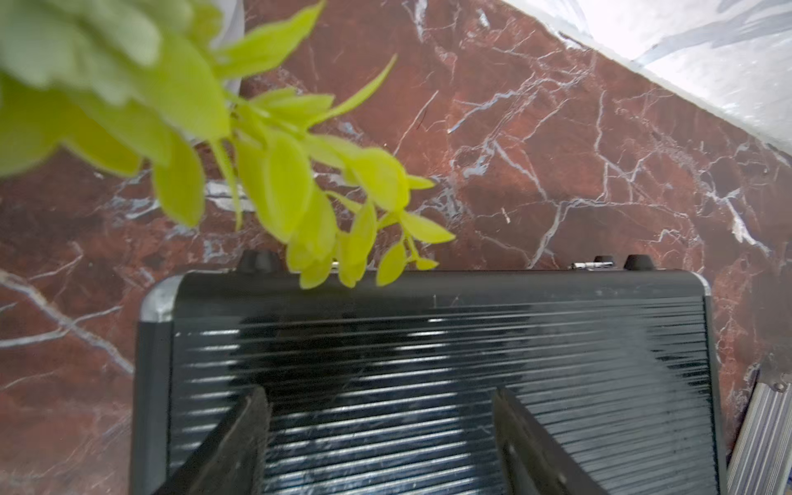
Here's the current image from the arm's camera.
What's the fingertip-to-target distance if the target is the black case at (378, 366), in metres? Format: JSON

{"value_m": 0.019}

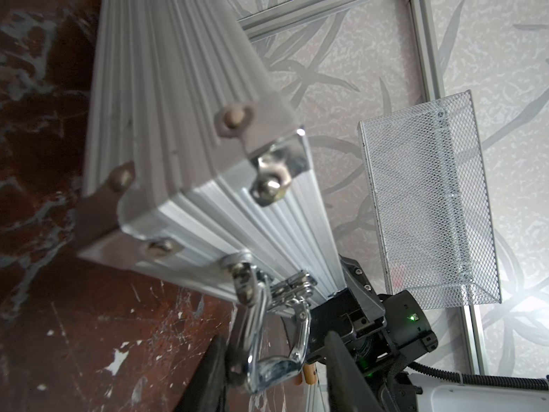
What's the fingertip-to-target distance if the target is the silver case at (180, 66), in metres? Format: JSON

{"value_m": 0.104}

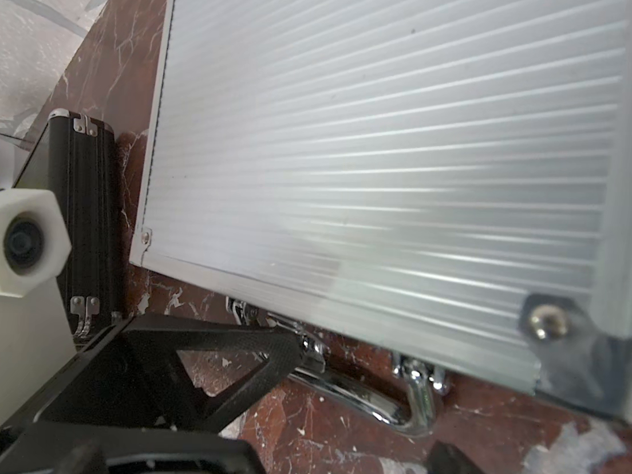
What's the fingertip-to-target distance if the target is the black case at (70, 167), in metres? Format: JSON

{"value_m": 0.336}

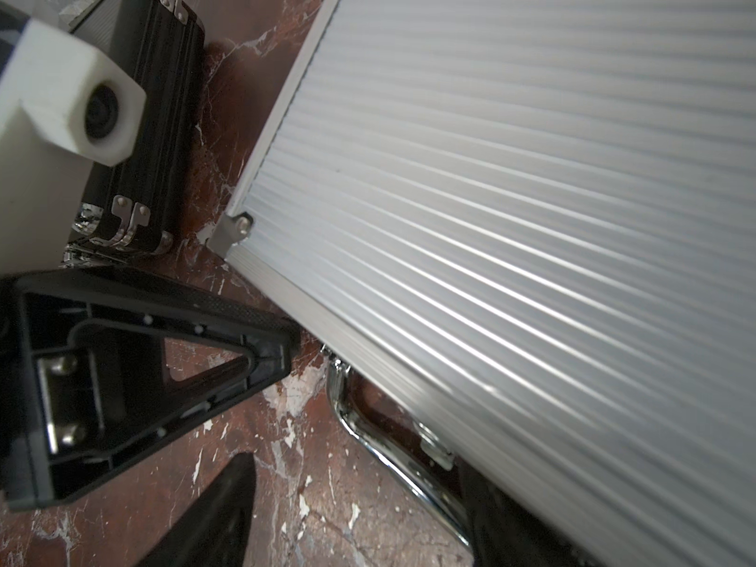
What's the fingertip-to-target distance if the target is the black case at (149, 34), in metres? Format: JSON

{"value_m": 0.311}

